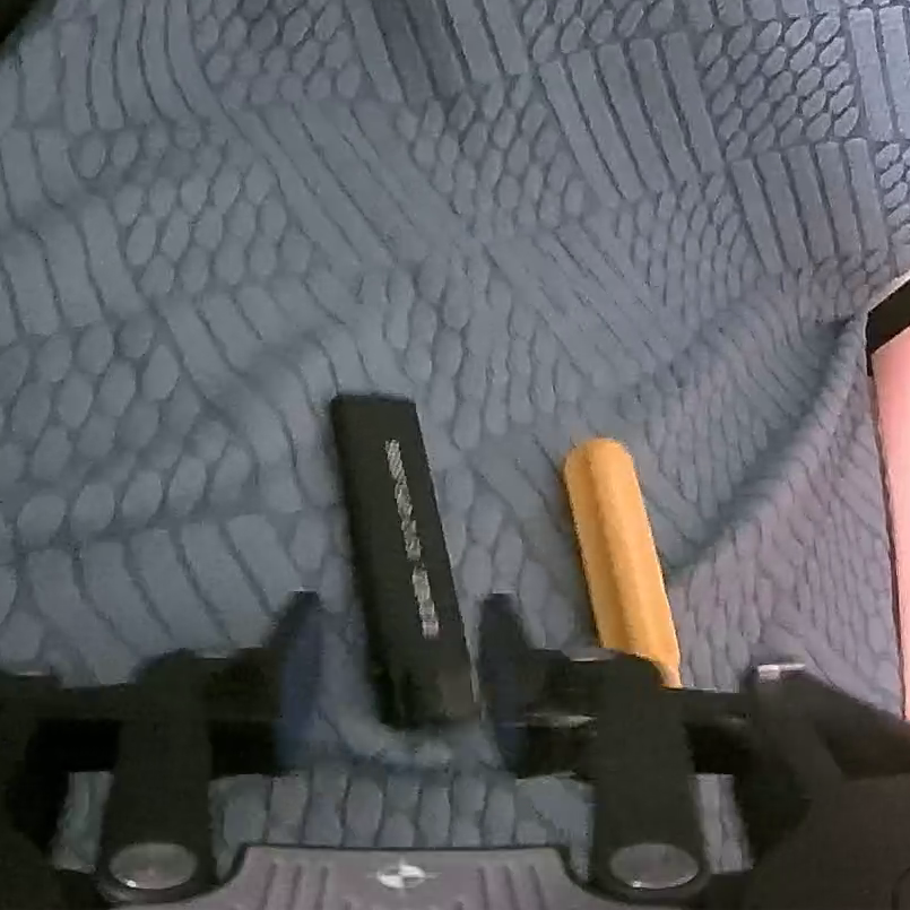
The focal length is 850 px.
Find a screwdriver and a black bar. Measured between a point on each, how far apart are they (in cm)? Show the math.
Screwdriver: pixel (614, 561), depth ≈ 22.8 cm
Black bar: pixel (401, 556), depth ≈ 19.9 cm
Difference in the image plane ≈ 5.9 cm
Depth difference = 22.8 − 19.9 = 2.9 cm
Distance = √(difference in the image plane² + depth difference²) = √(5.9² + 2.9²) = 6.6 cm
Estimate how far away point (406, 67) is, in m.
0.29
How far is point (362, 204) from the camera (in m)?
0.26
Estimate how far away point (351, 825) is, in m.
0.17
